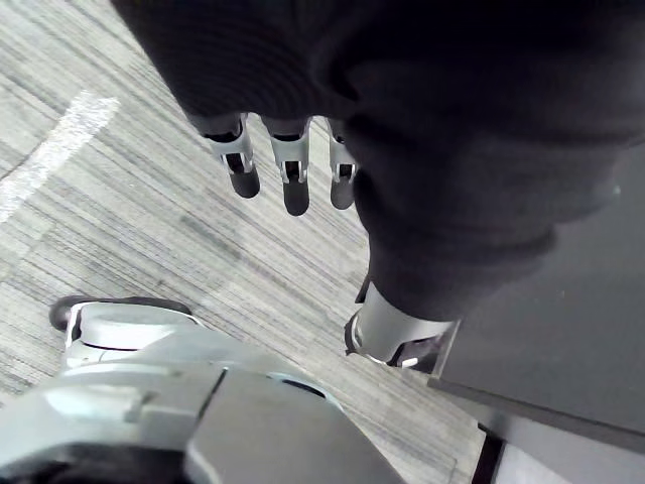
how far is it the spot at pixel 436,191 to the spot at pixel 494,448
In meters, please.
about 0.938 meters

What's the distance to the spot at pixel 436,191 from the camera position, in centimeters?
about 6.2 centimeters

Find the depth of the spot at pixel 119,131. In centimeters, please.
about 51.4 centimeters

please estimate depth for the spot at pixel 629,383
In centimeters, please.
about 27.9 centimeters

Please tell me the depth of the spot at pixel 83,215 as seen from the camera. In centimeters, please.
about 48.2 centimeters

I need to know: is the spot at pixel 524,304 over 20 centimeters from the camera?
yes

